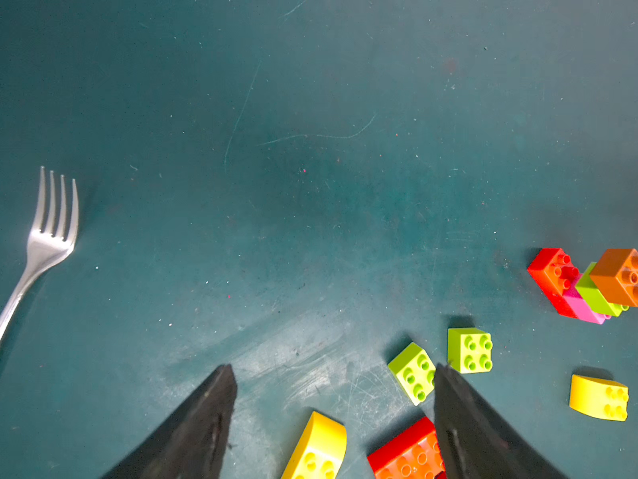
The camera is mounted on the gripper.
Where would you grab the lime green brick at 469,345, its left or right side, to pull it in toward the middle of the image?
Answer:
Left
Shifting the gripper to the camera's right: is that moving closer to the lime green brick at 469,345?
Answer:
Yes
